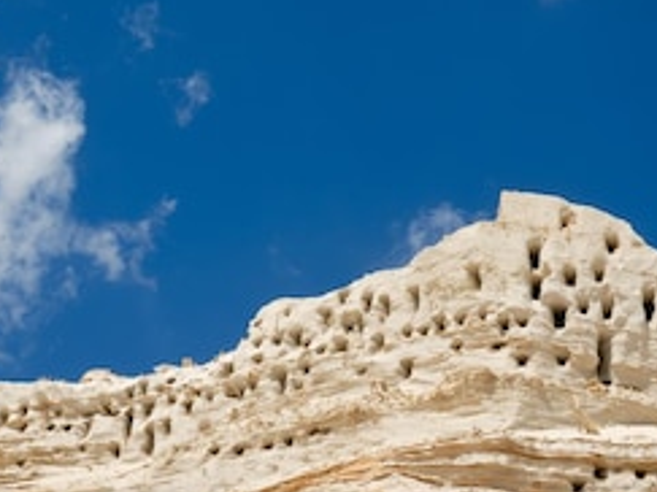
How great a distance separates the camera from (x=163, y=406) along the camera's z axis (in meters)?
36.2

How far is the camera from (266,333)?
3633 centimetres

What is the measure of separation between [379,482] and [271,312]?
30.6 feet

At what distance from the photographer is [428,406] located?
31.6 metres

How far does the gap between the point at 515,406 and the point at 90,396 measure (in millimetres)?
11093

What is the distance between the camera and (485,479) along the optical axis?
1157 inches

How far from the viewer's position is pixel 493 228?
36.2m

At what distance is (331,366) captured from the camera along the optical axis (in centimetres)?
3389

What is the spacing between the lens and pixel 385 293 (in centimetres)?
3569

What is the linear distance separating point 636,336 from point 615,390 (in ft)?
6.38

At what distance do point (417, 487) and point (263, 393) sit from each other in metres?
7.58

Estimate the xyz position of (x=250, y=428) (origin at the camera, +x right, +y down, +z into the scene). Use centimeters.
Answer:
(-164, 383, 3317)

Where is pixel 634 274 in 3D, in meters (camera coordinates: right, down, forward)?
(6.79, 0.62, 34.97)

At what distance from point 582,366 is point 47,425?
1256 cm

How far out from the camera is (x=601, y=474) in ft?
98.7

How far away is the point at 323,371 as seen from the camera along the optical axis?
111 ft

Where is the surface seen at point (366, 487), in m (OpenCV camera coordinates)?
(0.67, 4.29, 27.91)

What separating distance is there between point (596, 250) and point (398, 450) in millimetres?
8330
